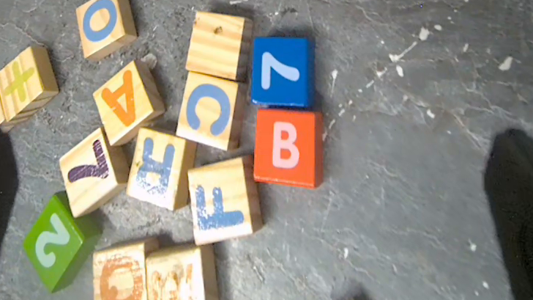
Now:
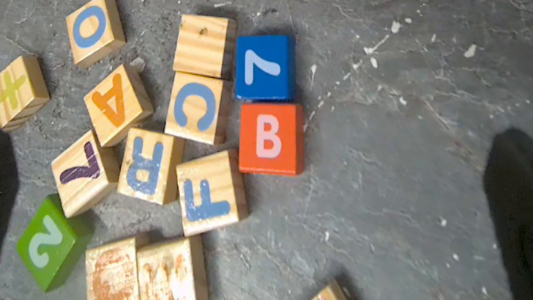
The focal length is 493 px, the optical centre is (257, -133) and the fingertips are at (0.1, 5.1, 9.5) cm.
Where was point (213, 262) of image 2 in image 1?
[225, 272]
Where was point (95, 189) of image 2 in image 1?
[104, 189]
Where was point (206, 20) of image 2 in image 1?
[221, 18]
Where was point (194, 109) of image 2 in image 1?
[207, 112]
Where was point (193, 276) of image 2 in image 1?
[204, 287]
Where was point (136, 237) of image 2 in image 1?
[145, 241]
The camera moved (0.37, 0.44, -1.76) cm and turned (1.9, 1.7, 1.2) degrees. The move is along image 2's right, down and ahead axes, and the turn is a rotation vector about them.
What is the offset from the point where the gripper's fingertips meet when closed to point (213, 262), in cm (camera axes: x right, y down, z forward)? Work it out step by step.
Same point in image 1: (225, 272)
Lens distortion: small
With the camera's turn undone = (225, 272) rotated by (-1.9, -1.7, -1.2) degrees = (218, 302)
Shift in y = 302 - 262 = 40 px
Pixels from centre = 302 - (-133) = 435 px
Depth = (focal length * move down - pixels from centre * move ahead) / shift = (493 * 0.44 - 435 * (-1.76)) / 40 = (216.92 - (-765.6)) / 40 = 982.52 / 40 = 24.6 cm
Right of the camera ~ -2.2 cm
Down from the camera ~ 18.4 cm
From the fingertips = (right, down, depth) - fingertips = (-2.2, 18.4, 24.6) - (0.1, 5.1, 9.5) = (-2.3, 13.3, 15.1) cm
Between the fingers? no
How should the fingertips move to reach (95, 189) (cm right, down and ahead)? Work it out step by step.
Same point in image 1: (104, 189)
Lens distortion: small
With the camera's turn undone = (104, 189) rotated by (-1.9, -1.7, -1.2) degrees = (91, 220)
Shift in y = 220 - 189 = 31 px
Pixels from centre = 220 - (-133) = 353 px
Depth = (focal length * move down - pixels from centre * move ahead) / shift = (493 * 0.44 - 353 * (-1.76)) / 31 = (216.92 - (-621.28)) / 31 = 838.2 / 31 = 27.0 cm
Right of the camera ~ -8.9 cm
Down from the camera ~ 16.4 cm
From the fingertips = (right, down, depth) - fingertips = (-8.9, 16.4, 27.0) - (0.1, 5.1, 9.5) = (-9.0, 11.3, 17.5) cm
Between the fingers? no
